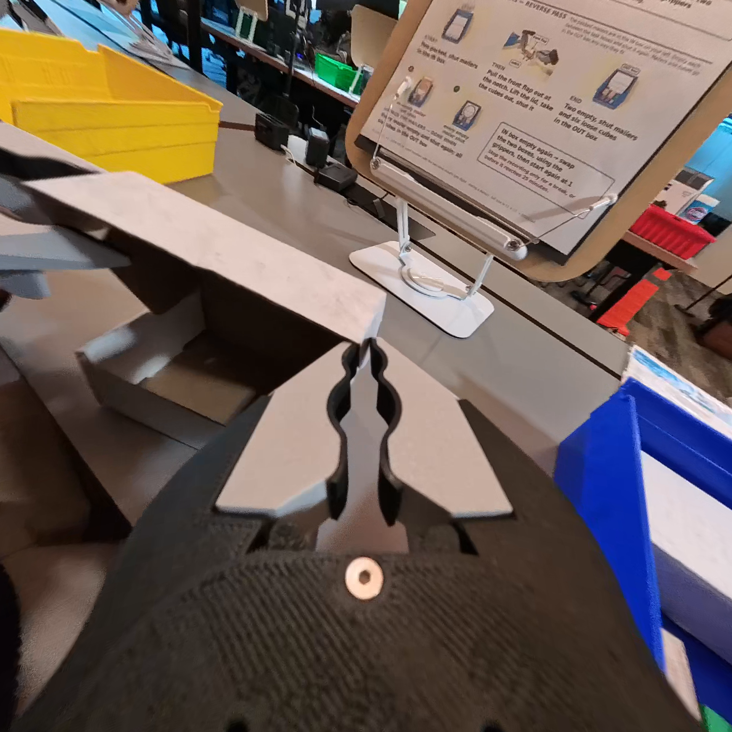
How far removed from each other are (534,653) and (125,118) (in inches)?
21.28

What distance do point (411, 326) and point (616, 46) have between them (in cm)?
32.2

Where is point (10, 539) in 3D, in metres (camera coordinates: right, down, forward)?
(-0.252, 0.123, 0.217)

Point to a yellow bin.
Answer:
(103, 119)

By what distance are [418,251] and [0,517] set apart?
0.622 metres

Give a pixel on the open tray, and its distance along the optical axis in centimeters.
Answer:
(166, 380), 23.7 centimeters

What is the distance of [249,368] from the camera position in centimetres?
26.4

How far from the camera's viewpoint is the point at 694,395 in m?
0.553

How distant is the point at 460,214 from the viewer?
0.335 m

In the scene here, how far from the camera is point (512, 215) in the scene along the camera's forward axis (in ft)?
1.073

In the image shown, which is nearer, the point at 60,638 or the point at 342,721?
the point at 342,721

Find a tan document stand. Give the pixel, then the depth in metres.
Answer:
[563,271], 0.324 metres

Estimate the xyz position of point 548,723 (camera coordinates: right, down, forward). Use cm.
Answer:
(2.2, 4.3, 3.7)

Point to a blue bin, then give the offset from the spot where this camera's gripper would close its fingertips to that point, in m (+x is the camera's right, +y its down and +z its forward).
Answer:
(610, 495), offset (0.170, 0.104, 0.061)

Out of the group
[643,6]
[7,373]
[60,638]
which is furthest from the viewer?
[7,373]

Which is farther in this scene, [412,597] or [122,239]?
[122,239]

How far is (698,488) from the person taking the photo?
0.971 ft

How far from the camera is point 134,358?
0.213 meters

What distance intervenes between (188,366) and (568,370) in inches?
19.83

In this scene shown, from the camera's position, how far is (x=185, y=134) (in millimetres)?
435

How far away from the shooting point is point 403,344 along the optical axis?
382 mm

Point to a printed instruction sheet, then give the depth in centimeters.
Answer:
(535, 103), 30.8 centimeters
